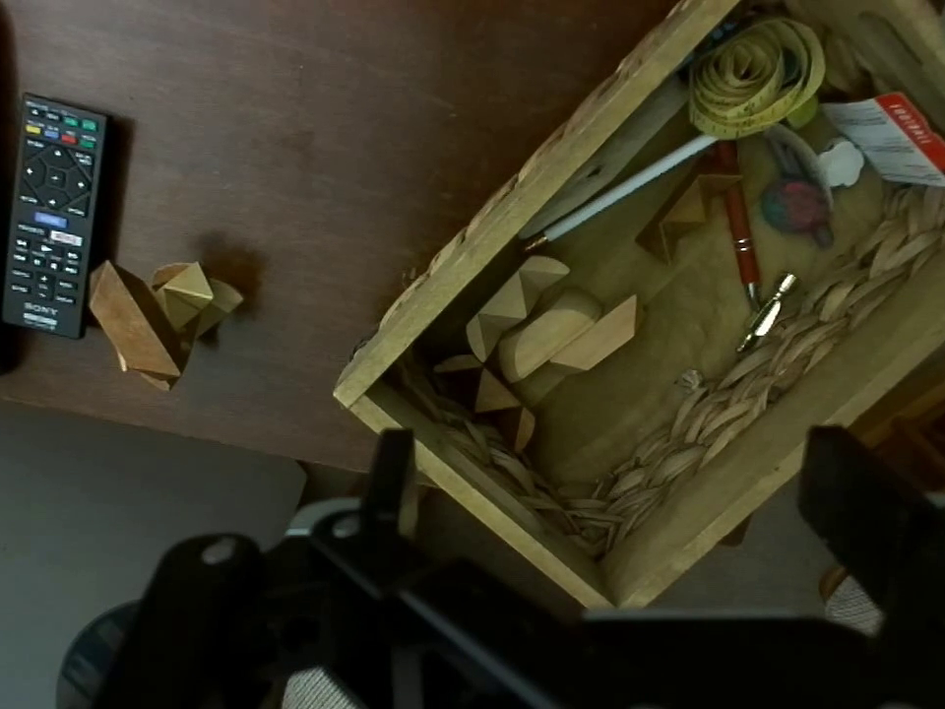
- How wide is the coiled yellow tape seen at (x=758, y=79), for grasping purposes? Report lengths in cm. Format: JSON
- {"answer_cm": 4.9}
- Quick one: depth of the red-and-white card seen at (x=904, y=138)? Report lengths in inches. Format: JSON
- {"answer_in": 14.1}
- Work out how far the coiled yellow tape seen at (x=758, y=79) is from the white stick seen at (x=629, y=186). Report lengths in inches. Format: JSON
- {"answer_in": 3.2}
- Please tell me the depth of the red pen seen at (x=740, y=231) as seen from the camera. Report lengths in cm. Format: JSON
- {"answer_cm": 42.4}
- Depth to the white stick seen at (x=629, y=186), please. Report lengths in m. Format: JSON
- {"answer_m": 0.402}
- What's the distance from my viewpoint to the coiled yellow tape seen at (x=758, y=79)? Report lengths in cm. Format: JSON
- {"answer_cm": 36.5}
